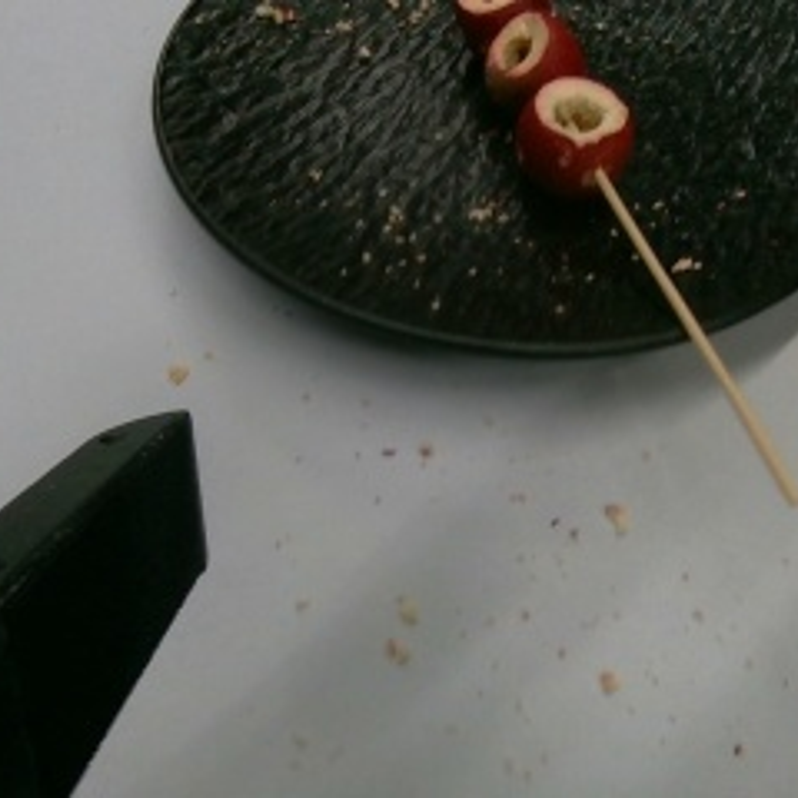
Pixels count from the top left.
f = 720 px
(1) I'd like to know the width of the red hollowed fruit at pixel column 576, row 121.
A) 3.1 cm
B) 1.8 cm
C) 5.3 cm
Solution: A) 3.1 cm
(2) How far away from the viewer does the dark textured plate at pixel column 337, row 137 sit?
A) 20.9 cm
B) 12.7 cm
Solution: A) 20.9 cm
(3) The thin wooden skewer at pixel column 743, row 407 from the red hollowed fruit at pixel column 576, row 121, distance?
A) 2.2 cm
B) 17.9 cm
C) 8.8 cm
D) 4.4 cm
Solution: C) 8.8 cm
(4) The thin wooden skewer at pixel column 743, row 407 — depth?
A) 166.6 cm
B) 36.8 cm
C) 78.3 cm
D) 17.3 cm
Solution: D) 17.3 cm
